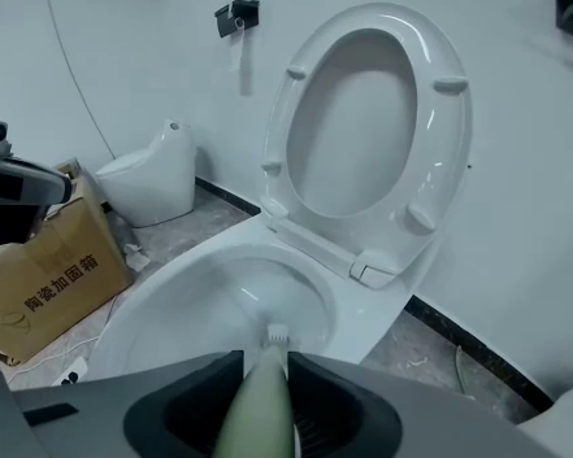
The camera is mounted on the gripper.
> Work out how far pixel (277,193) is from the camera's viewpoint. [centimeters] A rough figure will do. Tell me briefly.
43 cm, roughly.
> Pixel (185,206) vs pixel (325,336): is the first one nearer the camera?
Nope
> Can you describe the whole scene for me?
A white toilet with its seat raised stands against a pale wall, with a brush on a pale green handle reaching into its bowl from the gripper. Behind it on the left are another white toilet and a brown cardboard box with Chinese writing on it. The floor is grey, with a dark strip running along the base of the wall.
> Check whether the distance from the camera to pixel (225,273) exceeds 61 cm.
Nope
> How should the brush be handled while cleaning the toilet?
Hold it firmly by the handle and scrub gently around the inside of the bowl, keeping the bristles away from clean surfaces.
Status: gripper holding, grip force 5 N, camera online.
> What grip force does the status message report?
The reported grip force is 5 N.
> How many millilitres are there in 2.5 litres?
There are 2,500 millilitres in 2.5 litres.
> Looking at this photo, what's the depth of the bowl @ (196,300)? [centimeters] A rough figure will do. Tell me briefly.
36 cm or so.
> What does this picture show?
It shows a gripper's view of a brush being held in an open white toilet, with a second toilet and a cardboard box in the background.
